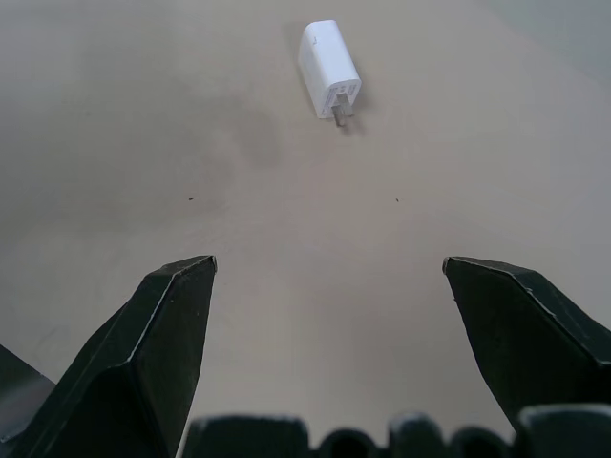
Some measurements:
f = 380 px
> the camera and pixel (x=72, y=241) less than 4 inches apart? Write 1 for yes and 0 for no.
0
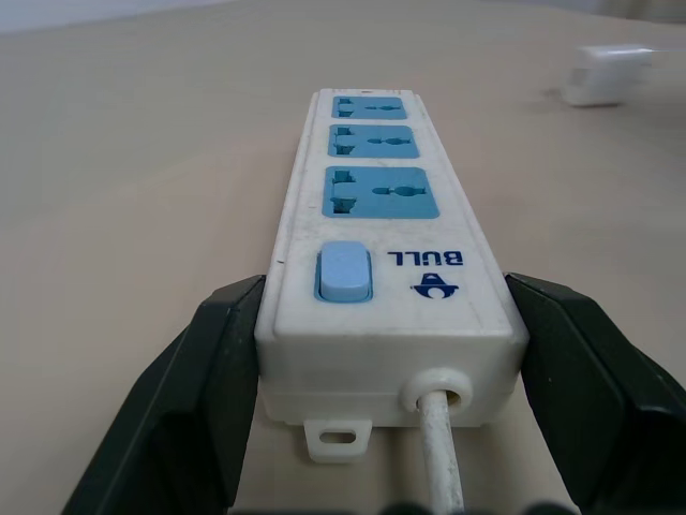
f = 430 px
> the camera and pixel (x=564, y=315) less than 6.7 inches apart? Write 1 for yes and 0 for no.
1
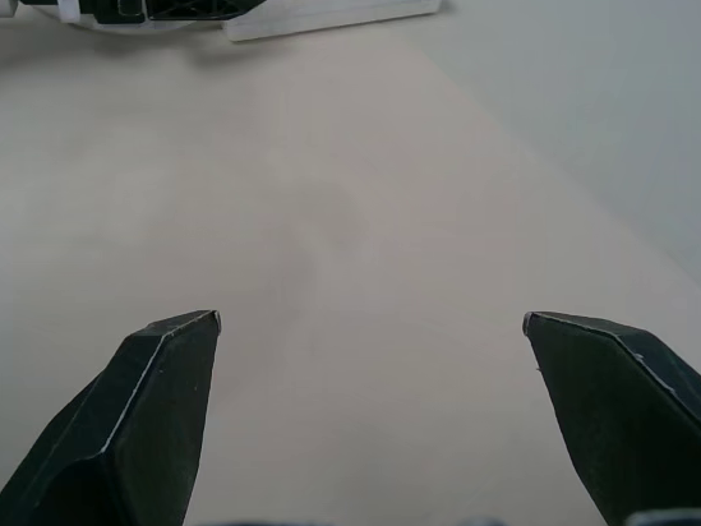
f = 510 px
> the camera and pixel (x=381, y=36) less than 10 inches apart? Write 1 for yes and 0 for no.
0
